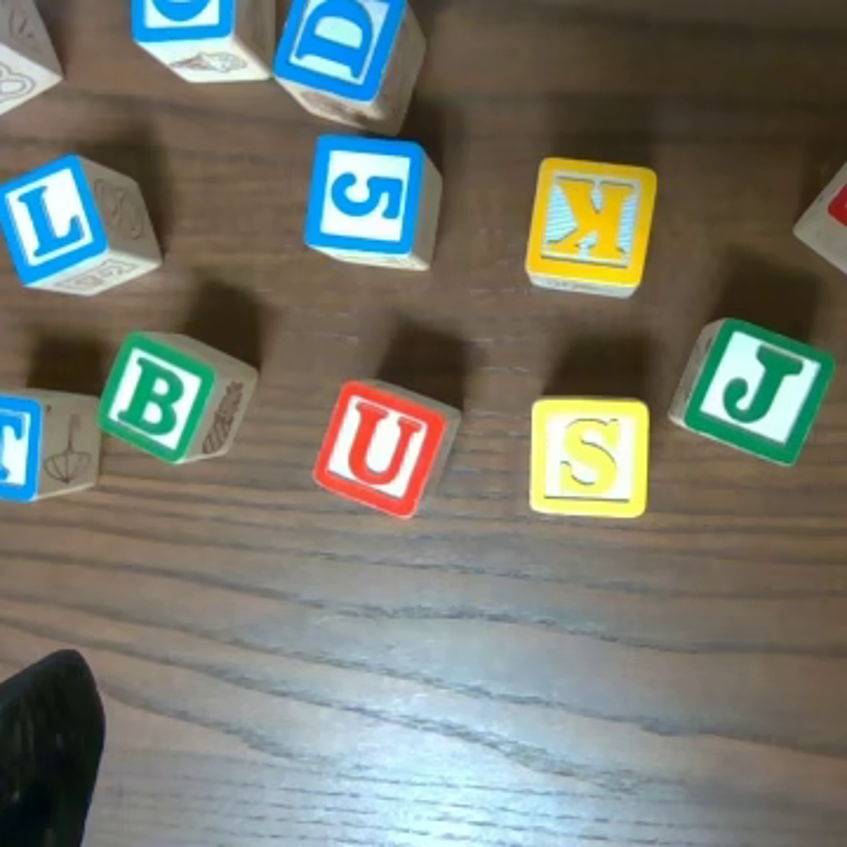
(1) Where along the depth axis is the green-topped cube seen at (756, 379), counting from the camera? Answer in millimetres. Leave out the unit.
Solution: 191
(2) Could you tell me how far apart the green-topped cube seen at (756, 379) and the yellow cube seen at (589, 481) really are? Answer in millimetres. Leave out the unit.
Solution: 49
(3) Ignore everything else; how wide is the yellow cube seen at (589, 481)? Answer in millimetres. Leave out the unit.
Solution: 30
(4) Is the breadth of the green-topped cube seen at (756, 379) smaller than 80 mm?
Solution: yes
